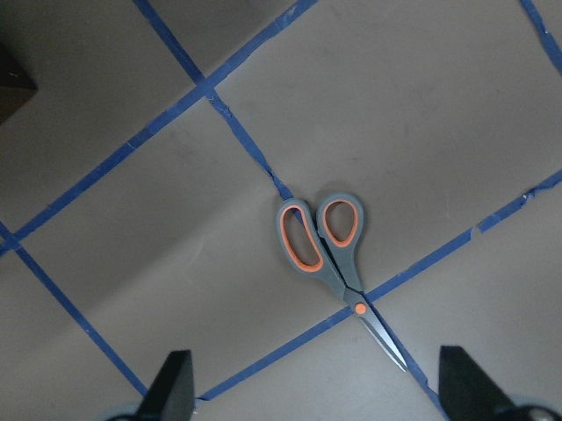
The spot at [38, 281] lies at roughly 396 mm from the camera.
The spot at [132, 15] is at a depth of 336 mm.
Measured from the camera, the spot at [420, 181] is 351 mm away.
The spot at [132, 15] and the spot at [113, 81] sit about 56 mm from each other.
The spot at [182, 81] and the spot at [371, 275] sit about 239 mm from each other.
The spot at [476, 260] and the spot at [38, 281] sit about 412 mm from each other.
